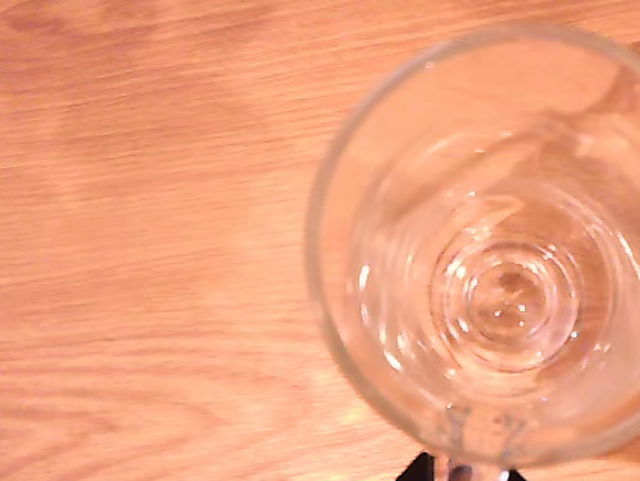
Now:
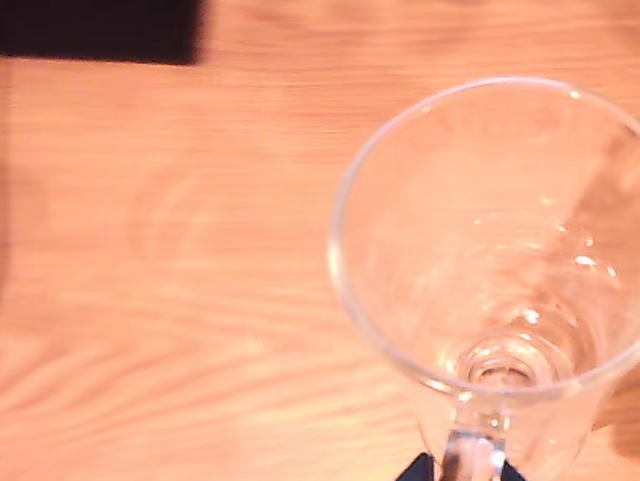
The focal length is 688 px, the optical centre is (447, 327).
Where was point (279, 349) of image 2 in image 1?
[92, 432]
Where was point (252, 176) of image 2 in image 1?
[34, 224]
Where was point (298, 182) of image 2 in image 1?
[87, 225]
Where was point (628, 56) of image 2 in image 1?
[461, 20]
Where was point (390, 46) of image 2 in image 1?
[176, 41]
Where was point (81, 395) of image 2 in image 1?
out of view
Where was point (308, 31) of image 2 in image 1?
[77, 35]
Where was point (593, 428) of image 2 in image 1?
out of view
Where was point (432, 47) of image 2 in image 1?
[226, 37]
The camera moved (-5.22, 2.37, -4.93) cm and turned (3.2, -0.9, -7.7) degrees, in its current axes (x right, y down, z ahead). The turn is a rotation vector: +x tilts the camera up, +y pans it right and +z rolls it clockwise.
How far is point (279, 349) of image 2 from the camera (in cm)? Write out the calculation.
Same point in image 1: (92, 432)
Lens distortion: small
Corrected for the turn = (92, 432) rotated by (-3.2, 0.9, 7.7) degrees = (89, 423)
Disparity in x = 89 − 279 = -190 px
Pixels from centre = 89 − 447 = -358 px
Depth = (focal length × move right − pixels from centre × move ahead) ÷ disparity = (688 × (-5.22) − (-358) × (-4.93)) ÷ (-190) = (-3591.36 − 1764.94) ÷ (-190) = -5356.3 ÷ (-190) = 28.2 cm
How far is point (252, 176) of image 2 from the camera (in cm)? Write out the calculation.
Same point in image 1: (34, 224)
Lens distortion: small
Corrected for the turn = (34, 224) rotated by (-3.2, 0.9, 7.7) degrees = (67, 211)
Disparity in x = 67 − 252 = -185 px
Pixels from centre = 67 − 447 = -380 px
Depth = (focal length × move right − pixels from centre × move ahead) ÷ disparity = (688 × (-5.22) − (-380) × (-4.93)) ÷ (-185) = (-3591.36 − 1873.4) ÷ (-185) = -5464.76 ÷ (-185) = 29.5 cm
